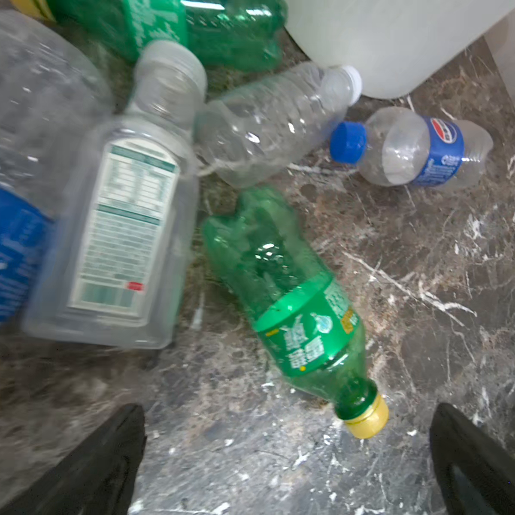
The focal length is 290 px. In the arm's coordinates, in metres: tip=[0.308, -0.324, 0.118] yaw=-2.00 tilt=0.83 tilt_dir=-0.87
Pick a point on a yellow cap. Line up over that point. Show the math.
Yellow cap: pixel (368, 417)
Spot straight below the gripper: (213, 383)
Error right in the picture ≈ 0.087 m
Error up in the picture ≈ -0.019 m
Picture right, in the arm's axes = (cos(yaw), sin(yaw)) = (cos(-2.00), sin(-2.00)) = (-0.416, -0.909)
Picture up, in the arm's axes = (-sin(yaw), cos(yaw)) = (0.909, -0.416)
Move = error right * picture right + error up * picture up = 0.087 * (-0.416, -0.909) + (-0.019) * (0.909, -0.416) = (-0.053, -0.071) m
Target = tip + move = (0.308, -0.324) + (-0.053, -0.071) = (0.255, -0.395) m
Length of the move = sqrt((-0.053)^2 + (-0.071)^2) = 0.089 m
Lined up before moving (within 0.02 m)? 0.089 >= 0.02, so no
